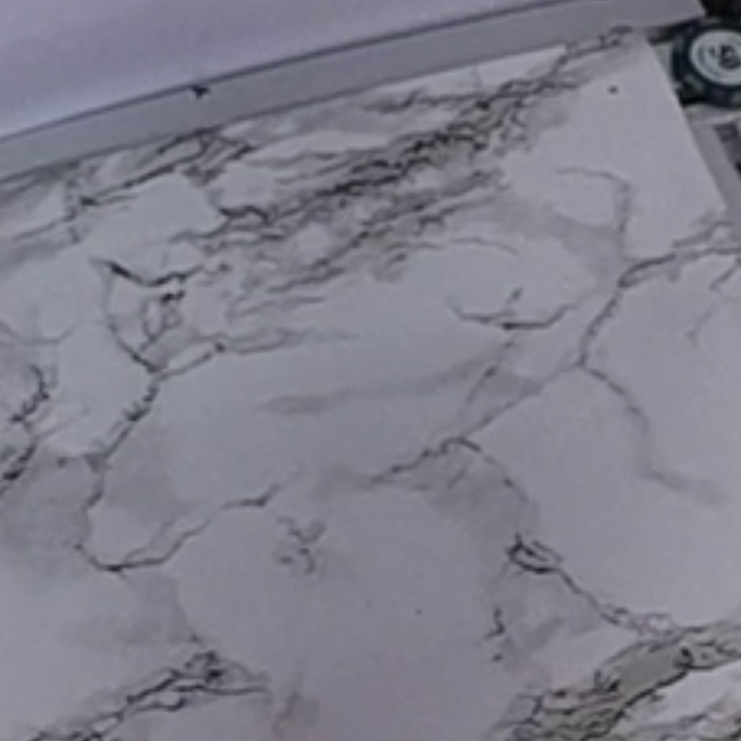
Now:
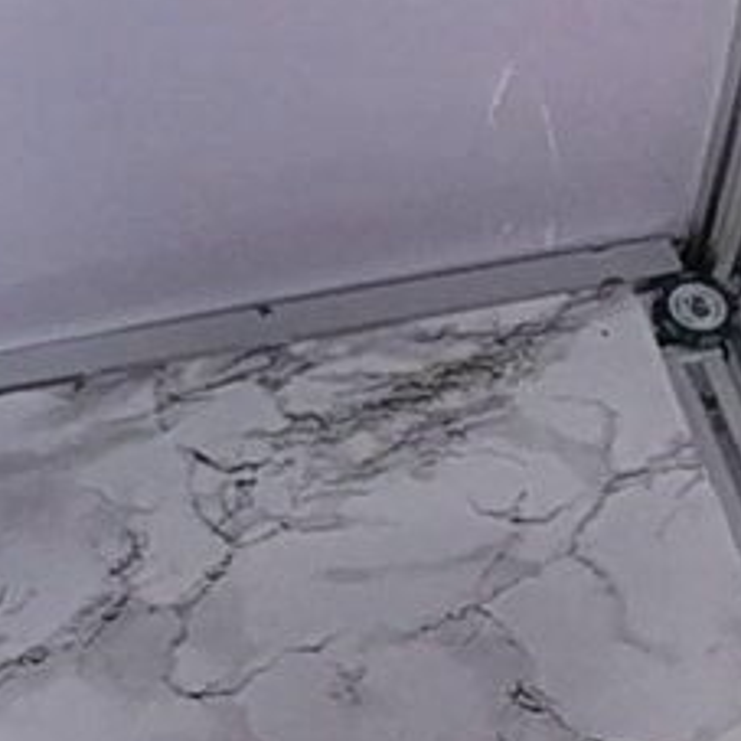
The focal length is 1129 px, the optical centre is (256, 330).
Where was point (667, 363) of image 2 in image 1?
[692, 125]
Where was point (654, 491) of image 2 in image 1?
[682, 283]
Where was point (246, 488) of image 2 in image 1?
[172, 303]
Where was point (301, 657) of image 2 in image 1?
[243, 513]
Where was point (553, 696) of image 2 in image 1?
[561, 553]
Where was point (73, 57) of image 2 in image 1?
out of view
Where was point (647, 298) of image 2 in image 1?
[664, 49]
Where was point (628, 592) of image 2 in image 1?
[654, 413]
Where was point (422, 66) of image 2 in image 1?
out of view
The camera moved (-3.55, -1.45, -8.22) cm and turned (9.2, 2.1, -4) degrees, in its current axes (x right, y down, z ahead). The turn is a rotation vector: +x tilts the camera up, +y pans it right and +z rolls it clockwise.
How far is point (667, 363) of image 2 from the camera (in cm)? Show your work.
Same point in image 1: (692, 125)
Lens distortion: too large to triangulate
Depth by eye ≈ 45.5 cm
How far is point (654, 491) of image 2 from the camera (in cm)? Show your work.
Same point in image 1: (682, 283)
Lens distortion: too large to triangulate
Depth by eye ≈ 39.9 cm
